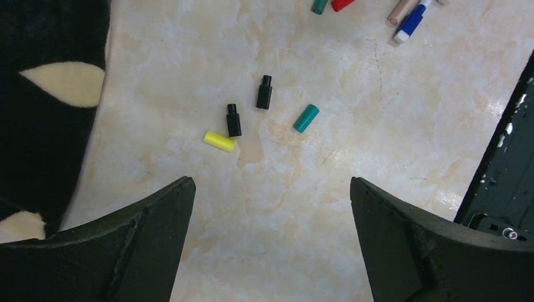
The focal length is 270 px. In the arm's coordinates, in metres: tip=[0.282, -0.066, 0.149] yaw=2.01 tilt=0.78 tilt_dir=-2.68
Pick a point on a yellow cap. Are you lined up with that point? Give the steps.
Yellow cap: pixel (216, 139)
Spot straight below the gripper: (274, 156)
Gap right in the picture ≈ -0.060 m
Gap up in the picture ≈ 0.018 m
Picture right, in the arm's axes = (cos(yaw), sin(yaw)) = (cos(2.01), sin(2.01)) = (-0.425, 0.905)
Picture up, in the arm's axes = (-sin(yaw), cos(yaw)) = (-0.905, -0.425)
Move = gap right · picture right + gap up · picture up = -0.060 · (-0.425, 0.905) + 0.018 · (-0.905, -0.425) = (0.009, -0.062) m
New position = tip + move = (0.282, -0.066) + (0.009, -0.062) = (0.291, -0.128) m
Distance to move = √(0.009² + (-0.062)²) = 0.063 m
Lined up (within 0.02 m)? 0.063 ≥ 0.02, so no
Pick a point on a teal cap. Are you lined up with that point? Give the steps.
Teal cap: pixel (310, 112)
Spot straight below the gripper: (274, 156)
Gap right in the picture ≈ 0.036 m
Gap up in the picture ≈ 0.046 m
Picture right, in the arm's axes = (cos(yaw), sin(yaw)) = (cos(2.01), sin(2.01)) = (-0.425, 0.905)
Picture up, in the arm's axes = (-sin(yaw), cos(yaw)) = (-0.905, -0.425)
Move = gap right · picture right + gap up · picture up = 0.036 · (-0.425, 0.905) + 0.046 · (-0.905, -0.425) = (-0.057, 0.013) m
New position = tip + move = (0.282, -0.066) + (-0.057, 0.013) = (0.225, -0.053) m
Distance to move = √((-0.057)² + 0.013²) = 0.058 m
Lined up (within 0.02 m)? 0.058 ≥ 0.02, so no
